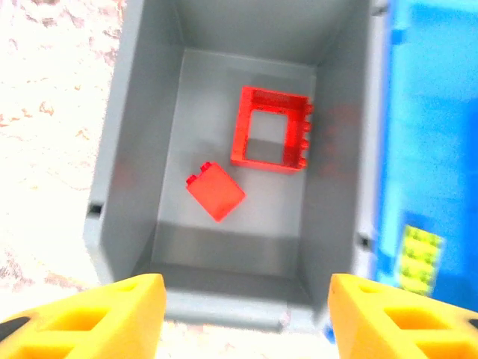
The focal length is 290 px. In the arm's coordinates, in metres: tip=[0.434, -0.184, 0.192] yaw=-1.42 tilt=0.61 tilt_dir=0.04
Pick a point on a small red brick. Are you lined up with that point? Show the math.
Small red brick: at (215, 191)
Spot straight below the gripper: (232, 250)
Offset right in the picture ≈ -0.014 m
Offset up in the picture ≈ 0.048 m
Picture right, in the arm's axes = (cos(yaw), sin(yaw)) = (cos(-1.42), sin(-1.42)) = (0.150, -0.989)
Picture up, in the arm's axes = (-sin(yaw), cos(yaw)) = (0.989, 0.150)
Move = offset right * picture right + offset up * picture up = -0.014 * (0.150, -0.989) + 0.048 * (0.989, 0.150) = (0.045, 0.021) m
New position = tip + move = (0.434, -0.184) + (0.045, 0.021) = (0.479, -0.163) m
Distance to move = sqrt(0.045^2 + 0.021^2) = 0.050 m
Lined up (within 0.02 m)? 0.050 >= 0.02, so no
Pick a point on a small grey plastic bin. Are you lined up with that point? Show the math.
Small grey plastic bin: at (134, 149)
Spot straight below the gripper: (232, 250)
Offset right in the picture ≈ -0.063 m
Offset up in the picture ≈ 0.066 m
Picture right, in the arm's axes = (cos(yaw), sin(yaw)) = (cos(-1.42), sin(-1.42)) = (0.150, -0.989)
Picture up, in the arm's axes = (-sin(yaw), cos(yaw)) = (0.989, 0.150)
Move = offset right * picture right + offset up * picture up = -0.063 * (0.150, -0.989) + 0.066 * (0.989, 0.150) = (0.056, 0.072) m
New position = tip + move = (0.434, -0.184) + (0.056, 0.072) = (0.490, -0.112) m
Distance to move = sqrt(0.056^2 + 0.072^2) = 0.091 m
Lined up (within 0.02 m)? 0.091 >= 0.02, so no
